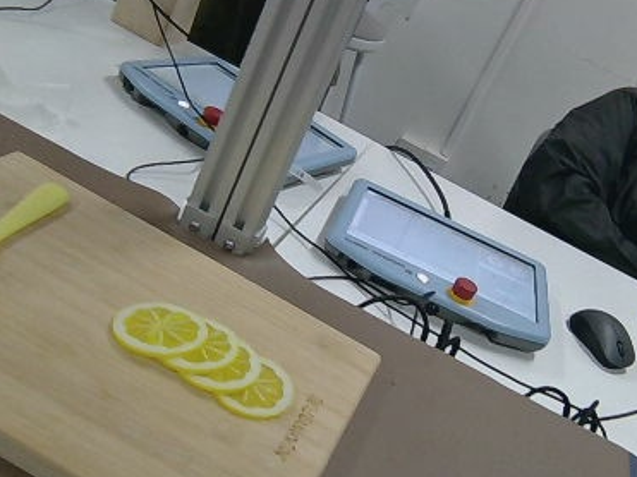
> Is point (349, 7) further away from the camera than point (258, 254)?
Nope
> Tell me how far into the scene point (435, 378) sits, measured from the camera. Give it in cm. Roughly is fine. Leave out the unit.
63
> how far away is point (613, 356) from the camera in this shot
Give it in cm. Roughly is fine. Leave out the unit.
99
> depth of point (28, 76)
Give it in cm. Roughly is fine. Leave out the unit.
104
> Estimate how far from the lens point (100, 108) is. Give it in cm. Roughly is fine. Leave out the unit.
104
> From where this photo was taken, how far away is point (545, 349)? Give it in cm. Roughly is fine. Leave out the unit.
97
